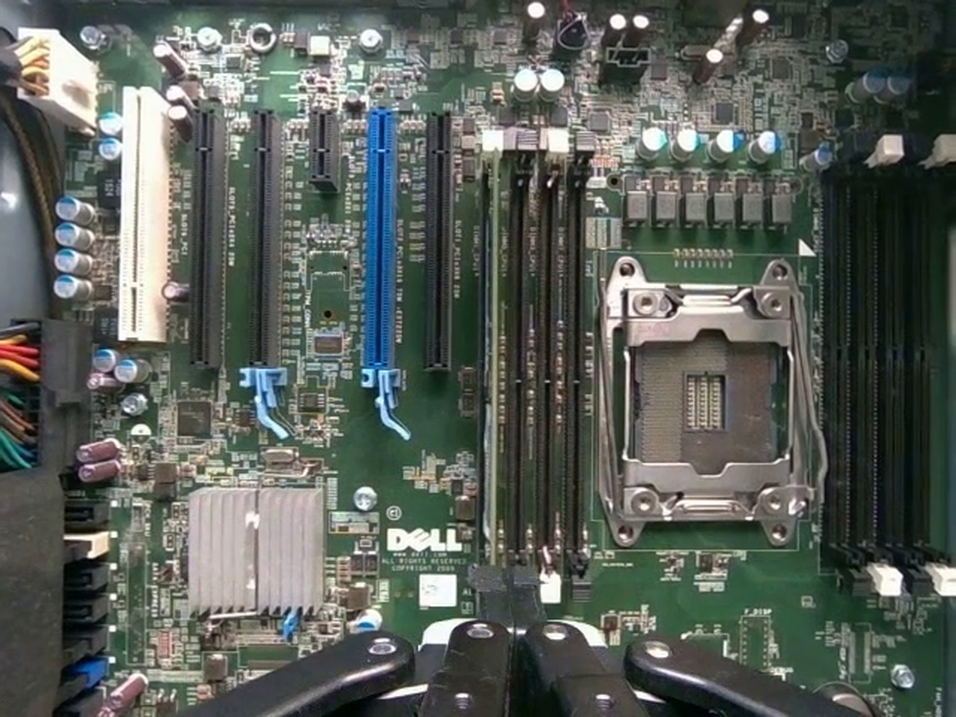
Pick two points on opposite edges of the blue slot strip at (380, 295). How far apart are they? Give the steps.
Physical size ≈ 11.0 cm
Edges: (373, 111), (386, 427)
Apparent size = √((386 - 373)² + (427 - 111)²) = 316 px
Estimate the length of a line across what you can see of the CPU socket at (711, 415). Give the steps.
Physical size ≈ 8.4 cm
Edges: (711, 286), (711, 520)
Apparent size = 520 - 286 = 234 px
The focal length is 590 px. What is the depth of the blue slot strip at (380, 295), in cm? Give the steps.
Distance from the camera = focal length · physical size / apparent size = 590 · 11.0 / 316 = 20.5 cm
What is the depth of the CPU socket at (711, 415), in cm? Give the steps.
Distance from the camera = focal length · physical size / apparent size = 590 · 8.4 / 234 = 21.2 cm
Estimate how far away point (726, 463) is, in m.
0.210
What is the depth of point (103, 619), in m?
0.209
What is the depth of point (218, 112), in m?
0.207
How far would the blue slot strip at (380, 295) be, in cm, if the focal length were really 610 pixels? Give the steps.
Distance from the camera = focal length · physical size / apparent size = 610 · 11.0 / 316 = 21.2 cm
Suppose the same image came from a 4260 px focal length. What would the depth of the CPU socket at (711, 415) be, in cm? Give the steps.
Distance from the camera = focal length · physical size / apparent size = 4260 · 8.4 / 234 = 152.9 cm
